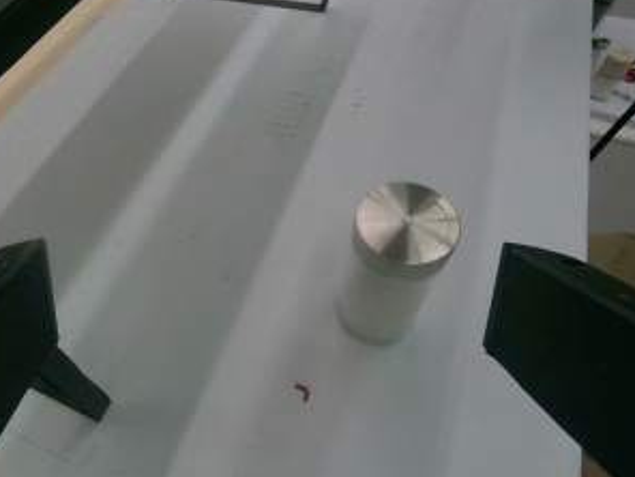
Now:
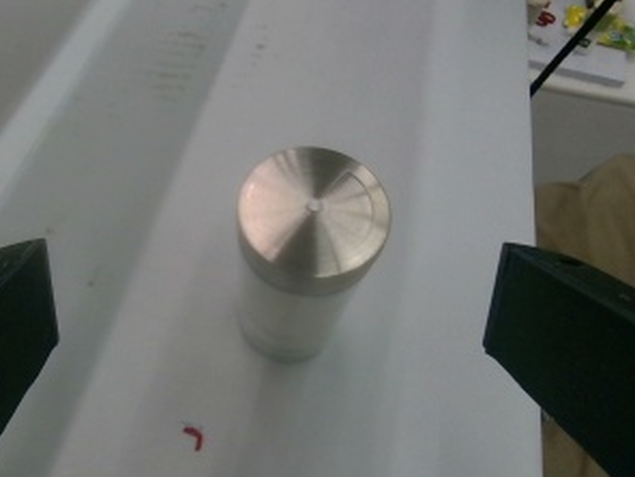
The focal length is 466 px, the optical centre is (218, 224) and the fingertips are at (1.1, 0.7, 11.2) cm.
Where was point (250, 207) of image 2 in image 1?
[365, 213]
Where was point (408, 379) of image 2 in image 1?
[470, 366]
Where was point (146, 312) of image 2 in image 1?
[267, 300]
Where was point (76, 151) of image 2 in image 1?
[210, 180]
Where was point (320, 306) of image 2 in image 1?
[408, 290]
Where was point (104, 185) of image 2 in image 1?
[233, 206]
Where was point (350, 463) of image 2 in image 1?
[422, 422]
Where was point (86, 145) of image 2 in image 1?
[218, 175]
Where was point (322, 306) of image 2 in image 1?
[409, 290]
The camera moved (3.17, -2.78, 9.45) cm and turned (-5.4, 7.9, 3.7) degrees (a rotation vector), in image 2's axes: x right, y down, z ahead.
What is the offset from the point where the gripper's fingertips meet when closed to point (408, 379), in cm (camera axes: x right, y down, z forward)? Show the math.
Same point in image 1: (470, 366)
Lens distortion: small
Corrected for the turn = (470, 366) rotated by (5.4, -7.9, -3.7) degrees = (394, 299)
Parallax in y = 299 - 379 = -80 px
Pixels from centre = 299 - 224 = 75 px
Depth = (focal length × move down - pixels from centre × move ahead) / parallax = (466 × (-2.78) - 75 × 9.45) / (-80) = (-1295.48 - 708.75) / (-80) = -2004.23 / (-80) = 25.1 cm
Right of the camera = (x - centre x) × depth / focal length = (408 - 218) × 25.1 / 466 = 10.2 cm
Down from the camera = (y - centre y) × depth / focal length = (379 - 224) × 25.1 / 466 = 8.3 cm
Offset = (right, down, depth) - fingertips = (10.2, 8.3, 25.1) - (1.1, 0.7, 11.2) = (9.1, 7.6, 13.9) cm
Would closing now pinch that exact spot? no
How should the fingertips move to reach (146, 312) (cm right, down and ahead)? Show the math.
Same point in image 1: (267, 300)
Lens distortion: small
Corrected for the turn = (267, 300) rotated by (5.4, -7.9, -3.7) degrees = (206, 254)
Parallax in x = 206 - 146 = 60 px
Pixels from centre = 206 - 218 = -12 px
Depth = (focal length × move right - pixels from centre × move ahead) / parallax = (466 × 3.17 - (-12) × 9.45) / 60 = (1477.22 - (-113.4)) / 60 = 1590.62 / 60 = 26.5 cm
Right of the camera = (x - centre x) × depth / focal length = (146 - 218) × 26.5 / 466 = -4.1 cm
Down from the camera = (y - centre y) × depth / focal length = (312 - 224) × 26.5 / 466 = 5.0 cm
Offset = (right, down, depth) - fingertips = (-4.1, 5.0, 26.5) - (1.1, 0.7, 11.2) = (-5.2, 4.3, 15.3) cm
Would closing now pinch that exact spot? no
